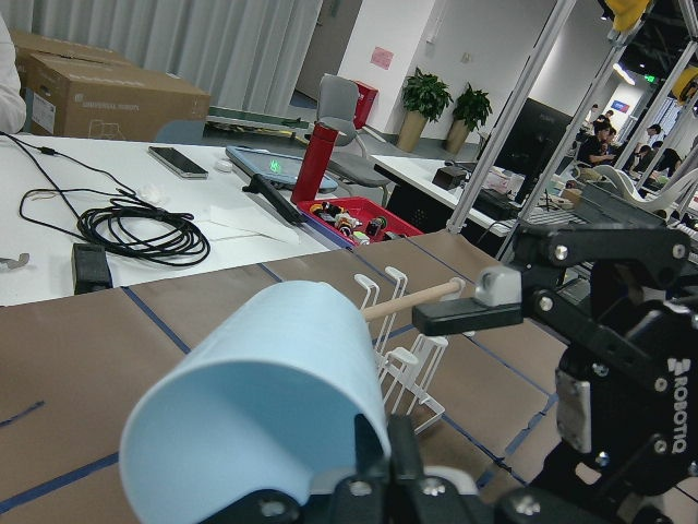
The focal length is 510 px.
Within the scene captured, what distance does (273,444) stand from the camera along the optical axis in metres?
0.176

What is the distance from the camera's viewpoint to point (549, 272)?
19.4cm

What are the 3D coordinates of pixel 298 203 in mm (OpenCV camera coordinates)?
(-139, -158, 1322)

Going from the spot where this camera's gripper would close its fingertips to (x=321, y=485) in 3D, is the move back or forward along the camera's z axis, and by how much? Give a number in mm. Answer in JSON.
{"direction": "back", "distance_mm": 35}

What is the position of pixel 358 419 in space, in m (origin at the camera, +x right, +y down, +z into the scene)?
(0.002, 0.047, 0.153)

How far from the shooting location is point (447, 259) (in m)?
1.209

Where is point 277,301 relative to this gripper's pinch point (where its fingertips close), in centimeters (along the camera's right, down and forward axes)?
(-3.9, -4.4, 2.0)

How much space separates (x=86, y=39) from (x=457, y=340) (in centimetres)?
342.8

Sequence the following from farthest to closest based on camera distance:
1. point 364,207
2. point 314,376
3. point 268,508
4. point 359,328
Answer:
point 364,207
point 359,328
point 314,376
point 268,508

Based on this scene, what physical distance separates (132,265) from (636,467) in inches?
31.98

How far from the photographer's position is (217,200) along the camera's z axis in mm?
1207

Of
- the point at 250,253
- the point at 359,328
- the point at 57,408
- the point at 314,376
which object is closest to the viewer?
the point at 314,376

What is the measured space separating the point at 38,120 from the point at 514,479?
2.932 m

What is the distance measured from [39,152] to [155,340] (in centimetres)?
73.4

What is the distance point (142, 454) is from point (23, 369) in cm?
44.2

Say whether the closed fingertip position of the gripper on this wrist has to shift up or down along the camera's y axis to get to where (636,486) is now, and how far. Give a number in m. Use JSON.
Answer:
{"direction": "down", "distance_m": 0.034}

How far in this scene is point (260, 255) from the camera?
3.451 feet

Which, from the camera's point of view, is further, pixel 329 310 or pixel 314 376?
pixel 329 310

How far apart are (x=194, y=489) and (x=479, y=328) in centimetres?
11.3

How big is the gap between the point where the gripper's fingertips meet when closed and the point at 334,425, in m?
0.033

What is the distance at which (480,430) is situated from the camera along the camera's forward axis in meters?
0.685

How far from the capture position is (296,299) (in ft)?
0.592

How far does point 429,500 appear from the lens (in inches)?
4.30

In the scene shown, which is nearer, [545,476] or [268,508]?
[268,508]

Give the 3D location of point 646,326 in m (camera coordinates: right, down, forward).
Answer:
(0.117, 0.025, 0.201)

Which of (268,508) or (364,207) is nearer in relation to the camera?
(268,508)

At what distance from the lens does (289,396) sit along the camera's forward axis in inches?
7.36
